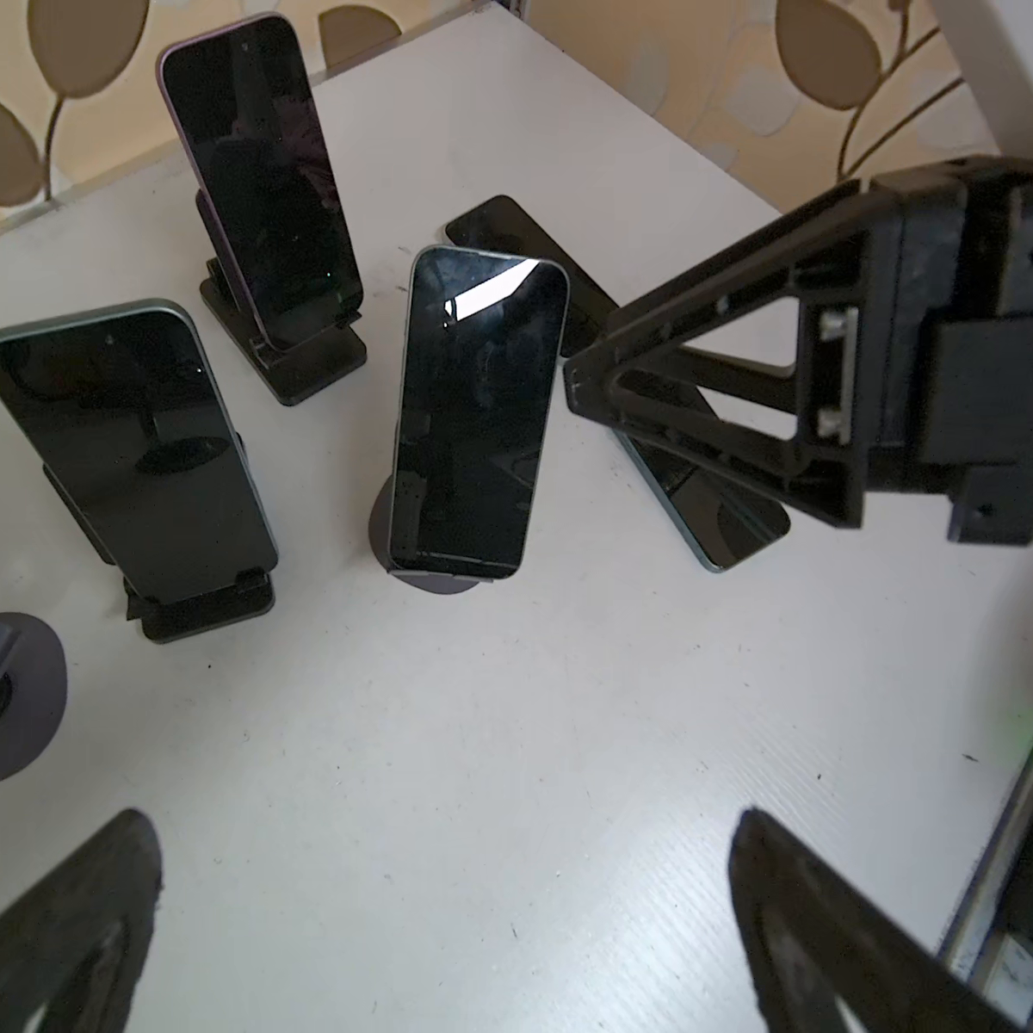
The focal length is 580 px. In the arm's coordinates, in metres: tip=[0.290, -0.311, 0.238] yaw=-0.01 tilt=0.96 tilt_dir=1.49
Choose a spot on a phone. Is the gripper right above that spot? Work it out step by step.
Phone: pixel (233, 77)
Going straight down, the gripper lands at: (394, 843)
Offset right in the image ≈ -0.092 m
Offset up in the image ≈ 0.299 m
Image right, in the arm's axes = (cos(yaw), sin(yaw)) = (cos(-0.01), sin(-0.01)) = (1.000, -0.010)
Image up, in the arm's axes = (-sin(yaw), cos(yaw)) = (0.010, 1.000)
Move = offset right × image right + offset up × image up = -0.092 × (1.000, -0.010) + 0.299 × (0.010, 1.000) = (-0.089, 0.300) m
Target = tip + move = (0.290, -0.311) + (-0.089, 0.300) = (0.201, -0.011) m
Length of the move = √((-0.089)² + 0.300²) = 0.313 m
Lined up (within 0.02 m)? 0.313 ≥ 0.02, so no
